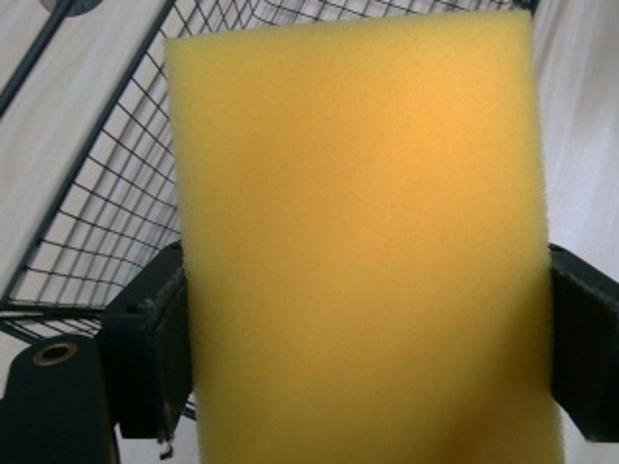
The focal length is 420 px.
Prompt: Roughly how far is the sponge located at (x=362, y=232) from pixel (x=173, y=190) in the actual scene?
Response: 196mm

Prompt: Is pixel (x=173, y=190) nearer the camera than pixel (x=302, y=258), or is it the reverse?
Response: pixel (x=302, y=258)

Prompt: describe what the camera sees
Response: A yellow sponge is between two dark gripper fingers, with a dark wire mesh basket behind it on a light wood-grain surface.

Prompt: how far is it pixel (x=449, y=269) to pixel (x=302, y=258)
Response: 26mm

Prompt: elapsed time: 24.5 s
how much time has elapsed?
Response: 24.5 s have elapsed.

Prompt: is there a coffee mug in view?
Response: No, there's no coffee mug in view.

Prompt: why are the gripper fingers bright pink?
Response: They're not pink, they're black.

